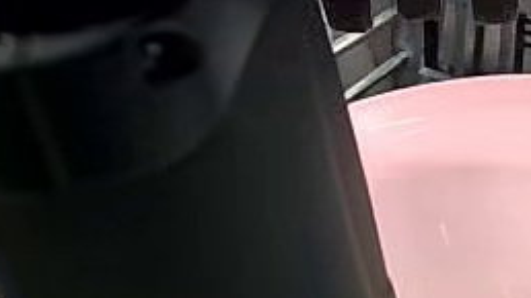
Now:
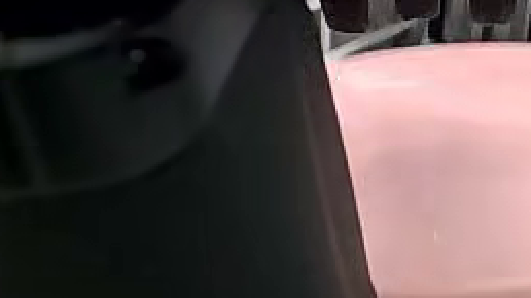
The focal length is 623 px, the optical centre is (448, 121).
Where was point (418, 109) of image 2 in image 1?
[425, 142]
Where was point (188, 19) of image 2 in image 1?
on the gripper
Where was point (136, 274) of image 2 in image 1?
on the gripper
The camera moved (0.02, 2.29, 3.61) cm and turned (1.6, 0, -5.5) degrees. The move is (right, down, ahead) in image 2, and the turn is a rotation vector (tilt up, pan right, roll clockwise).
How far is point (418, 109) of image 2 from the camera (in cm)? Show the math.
Match in image 1: (425, 142)
Lens distortion: small
With the camera's turn undone = (425, 142) rotated by (-1.6, 0, 5.5) degrees = (422, 157)
Disparity in y = 157 - 109 = 48 px
Pixels from centre = 157 - 121 = 36 px
Depth = (focal length * move down - pixels from centre * move ahead) / disparity = (623 * 2.29 - 36 * 3.61) / 48 = (1426.67 - 129.96) / 48 = 1296.71 / 48 = 27.0 cm
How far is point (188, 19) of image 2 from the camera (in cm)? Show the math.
Match in image 1: it moves with the camera, so can't triangulate
Estimated depth ≈ 4.8 cm
